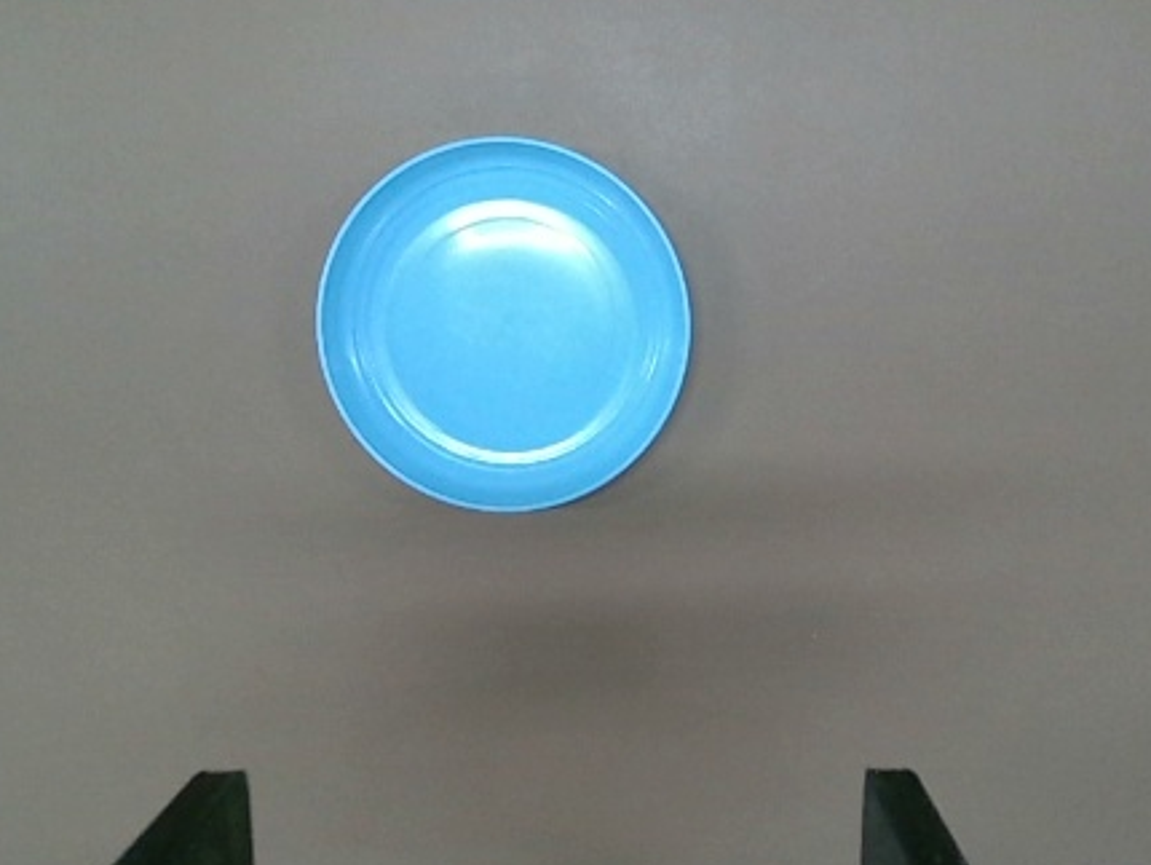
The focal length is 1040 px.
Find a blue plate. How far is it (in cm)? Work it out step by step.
Pixel: (501, 320)
Edges: (504, 137), (504, 510)
Size in the image = 510 - 137 = 373 px
Real size ≈ 19.7 cm
Depth = focal length * real size / size in the image = 1040 * 19.7 / 373 = 54.9 cm
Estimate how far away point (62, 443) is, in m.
0.581
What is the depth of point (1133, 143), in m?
0.552
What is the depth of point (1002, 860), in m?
0.605
